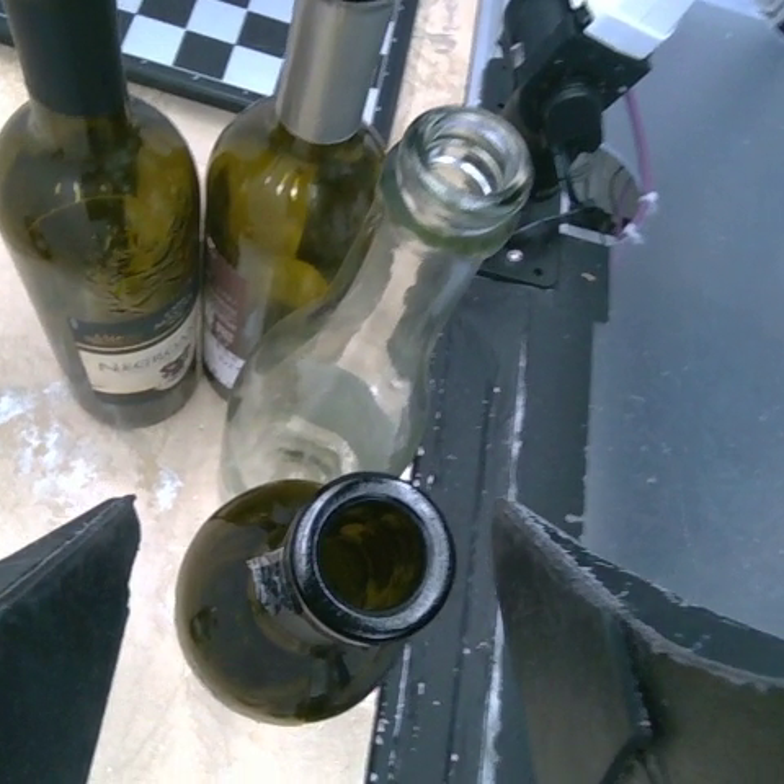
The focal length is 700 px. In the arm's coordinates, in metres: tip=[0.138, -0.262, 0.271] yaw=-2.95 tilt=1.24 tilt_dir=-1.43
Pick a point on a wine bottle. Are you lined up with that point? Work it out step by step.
Wine bottle: at (92, 167)
Going straight down, the gripper lands at: (312, 513)
Offset right in the image: about -0.067 m
Offset up in the image: about 0.116 m
Image right, in the arm's axes = (cos(yaw), sin(yaw)) = (cos(-2.95), sin(-2.95)) = (-0.982, -0.190)
Image up, in the arm's axes = (-sin(yaw), cos(yaw)) = (0.190, -0.982)
Move = offset right * image right + offset up * image up = -0.067 * (-0.982, -0.190) + 0.116 * (0.190, -0.982) = (0.088, -0.101) m
Target = tip + move = (0.138, -0.262) + (0.088, -0.101) = (0.226, -0.363) m
Distance to move = sqrt(0.088^2 + (-0.101)^2) = 0.134 m
Lined up (within 0.02 m)? 0.134 >= 0.02, so no
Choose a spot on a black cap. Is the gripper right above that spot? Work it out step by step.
Black cap: at (57, 41)
Going straight down, the gripper lands at: (312, 513)
Offset right in the image: about -0.069 m
Offset up in the image: about 0.118 m
Image right, in the arm's axes = (cos(yaw), sin(yaw)) = (cos(-2.95), sin(-2.95)) = (-0.982, -0.190)
Image up, in the arm's axes = (-sin(yaw), cos(yaw)) = (0.190, -0.982)
Move = offset right * image right + offset up * image up = -0.069 * (-0.982, -0.190) + 0.118 * (0.190, -0.982) = (0.090, -0.103) m
Target = tip + move = (0.138, -0.262) + (0.090, -0.103) = (0.228, -0.365) m
Distance to move = sqrt(0.090^2 + (-0.103)^2) = 0.137 m
Lined up (within 0.02 m)? 0.137 >= 0.02, so no
